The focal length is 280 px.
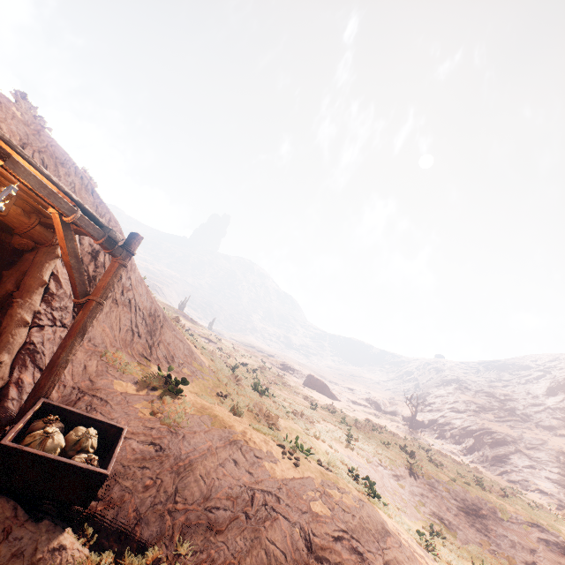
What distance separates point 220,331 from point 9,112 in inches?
2823

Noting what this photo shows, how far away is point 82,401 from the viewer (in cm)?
619

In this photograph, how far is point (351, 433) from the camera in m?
18.0

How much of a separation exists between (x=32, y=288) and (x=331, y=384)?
212ft

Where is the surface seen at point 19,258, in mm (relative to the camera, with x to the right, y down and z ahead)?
(-6486, -600, 6977)

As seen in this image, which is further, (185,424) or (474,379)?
(474,379)

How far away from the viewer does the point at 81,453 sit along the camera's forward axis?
4.60 m

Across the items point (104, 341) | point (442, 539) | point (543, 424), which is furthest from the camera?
point (543, 424)

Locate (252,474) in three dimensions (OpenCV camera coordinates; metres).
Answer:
(-0.63, 3.95, 5.80)

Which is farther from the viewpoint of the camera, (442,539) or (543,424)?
(543,424)

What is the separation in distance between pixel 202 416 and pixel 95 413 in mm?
2339

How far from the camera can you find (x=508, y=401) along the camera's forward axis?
184 ft

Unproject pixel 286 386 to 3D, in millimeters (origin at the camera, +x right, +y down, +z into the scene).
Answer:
(479, 12496, 34031)

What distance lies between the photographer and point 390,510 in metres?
11.9

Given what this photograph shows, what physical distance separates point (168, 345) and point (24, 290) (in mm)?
5263

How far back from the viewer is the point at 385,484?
13992mm

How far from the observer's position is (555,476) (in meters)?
33.1

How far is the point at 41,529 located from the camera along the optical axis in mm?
3867

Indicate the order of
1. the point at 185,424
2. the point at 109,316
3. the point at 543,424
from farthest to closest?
the point at 543,424 → the point at 109,316 → the point at 185,424

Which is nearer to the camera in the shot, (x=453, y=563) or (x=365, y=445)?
(x=453, y=563)

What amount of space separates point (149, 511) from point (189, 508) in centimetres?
64

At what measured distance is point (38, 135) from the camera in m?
8.77

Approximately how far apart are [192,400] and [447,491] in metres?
16.9
